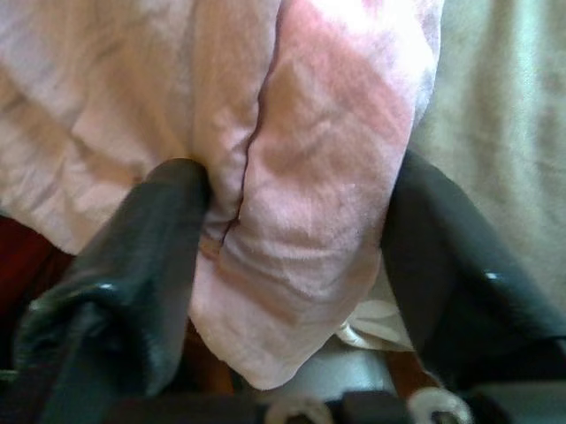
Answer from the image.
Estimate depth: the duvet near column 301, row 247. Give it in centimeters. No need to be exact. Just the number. 8
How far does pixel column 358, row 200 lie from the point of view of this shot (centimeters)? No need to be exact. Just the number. 8
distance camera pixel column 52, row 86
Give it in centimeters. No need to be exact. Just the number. 10
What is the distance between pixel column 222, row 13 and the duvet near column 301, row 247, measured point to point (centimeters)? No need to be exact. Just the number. 5
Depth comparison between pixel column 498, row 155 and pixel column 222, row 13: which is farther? pixel column 498, row 155
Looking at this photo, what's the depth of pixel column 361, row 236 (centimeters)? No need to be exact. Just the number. 8
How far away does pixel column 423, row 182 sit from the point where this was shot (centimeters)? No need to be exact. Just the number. 7
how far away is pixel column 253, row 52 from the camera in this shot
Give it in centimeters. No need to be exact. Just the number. 7
